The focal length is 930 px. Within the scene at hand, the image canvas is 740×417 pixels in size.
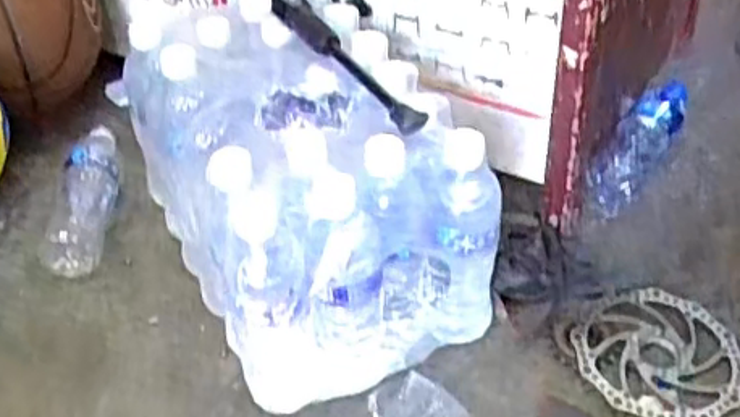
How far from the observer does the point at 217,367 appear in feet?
2.758

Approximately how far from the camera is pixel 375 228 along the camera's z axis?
2.432 feet

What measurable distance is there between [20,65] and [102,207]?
0.192 meters

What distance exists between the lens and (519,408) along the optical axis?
2.624 feet

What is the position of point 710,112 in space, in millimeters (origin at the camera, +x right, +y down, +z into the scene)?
(413, -117, 1123)

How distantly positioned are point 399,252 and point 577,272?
24.2 centimetres

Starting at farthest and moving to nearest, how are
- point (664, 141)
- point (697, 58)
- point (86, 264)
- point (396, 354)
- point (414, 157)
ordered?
point (697, 58) → point (664, 141) → point (86, 264) → point (396, 354) → point (414, 157)

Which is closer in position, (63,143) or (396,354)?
(396,354)

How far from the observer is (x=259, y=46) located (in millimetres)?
931

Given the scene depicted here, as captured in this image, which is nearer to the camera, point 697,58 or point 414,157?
point 414,157

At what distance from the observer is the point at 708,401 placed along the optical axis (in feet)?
2.618

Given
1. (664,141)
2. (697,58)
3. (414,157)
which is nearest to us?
(414,157)

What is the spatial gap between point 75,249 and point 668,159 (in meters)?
0.643

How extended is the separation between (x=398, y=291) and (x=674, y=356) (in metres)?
0.254

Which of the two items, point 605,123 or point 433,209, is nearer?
point 433,209

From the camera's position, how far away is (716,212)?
0.997 meters

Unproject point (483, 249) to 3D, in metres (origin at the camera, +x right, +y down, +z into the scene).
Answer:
(0.097, 0.035, 0.789)

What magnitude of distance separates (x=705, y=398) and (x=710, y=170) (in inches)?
13.16

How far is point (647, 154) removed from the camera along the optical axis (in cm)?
102.5

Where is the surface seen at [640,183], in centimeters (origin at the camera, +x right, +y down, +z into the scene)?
(29.3, -2.7, 100.1)

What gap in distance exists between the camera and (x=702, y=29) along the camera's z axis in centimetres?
122.0

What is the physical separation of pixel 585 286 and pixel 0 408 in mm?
551

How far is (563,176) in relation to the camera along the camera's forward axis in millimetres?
905
